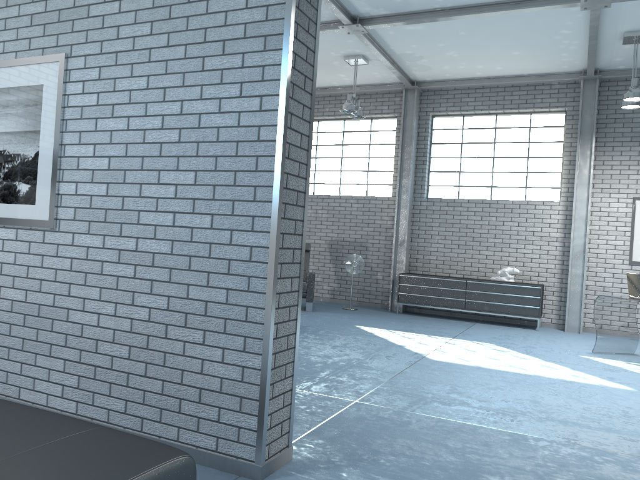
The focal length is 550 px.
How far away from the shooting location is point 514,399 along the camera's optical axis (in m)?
4.34

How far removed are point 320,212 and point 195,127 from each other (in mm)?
7776

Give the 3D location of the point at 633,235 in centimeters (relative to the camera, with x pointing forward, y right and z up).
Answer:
(834, 471, 7)

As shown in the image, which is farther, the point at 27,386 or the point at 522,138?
the point at 522,138

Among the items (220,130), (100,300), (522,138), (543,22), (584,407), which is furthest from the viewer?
(522,138)

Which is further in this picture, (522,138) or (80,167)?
(522,138)

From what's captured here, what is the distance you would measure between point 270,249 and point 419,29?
224 inches

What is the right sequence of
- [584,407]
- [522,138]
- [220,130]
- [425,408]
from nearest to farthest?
[220,130]
[425,408]
[584,407]
[522,138]

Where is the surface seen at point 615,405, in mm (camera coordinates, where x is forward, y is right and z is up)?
(4336, 2310, -1298)

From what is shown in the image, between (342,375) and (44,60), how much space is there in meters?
3.21

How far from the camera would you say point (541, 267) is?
29.1ft

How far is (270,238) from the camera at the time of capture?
2.59 meters

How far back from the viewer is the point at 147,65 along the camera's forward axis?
294cm

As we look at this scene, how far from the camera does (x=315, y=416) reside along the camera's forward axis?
3.58 metres

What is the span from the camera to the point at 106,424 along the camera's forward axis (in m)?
2.99

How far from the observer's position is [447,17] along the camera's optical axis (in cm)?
656

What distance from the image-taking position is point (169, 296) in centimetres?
284

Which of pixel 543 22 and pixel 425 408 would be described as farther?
pixel 543 22

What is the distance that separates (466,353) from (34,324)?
4.45m

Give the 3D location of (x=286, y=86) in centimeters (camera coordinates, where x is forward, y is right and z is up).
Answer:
(258, -16, 71)

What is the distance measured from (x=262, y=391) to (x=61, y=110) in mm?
1981

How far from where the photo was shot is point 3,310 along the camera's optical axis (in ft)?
11.0

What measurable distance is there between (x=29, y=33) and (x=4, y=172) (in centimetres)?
85
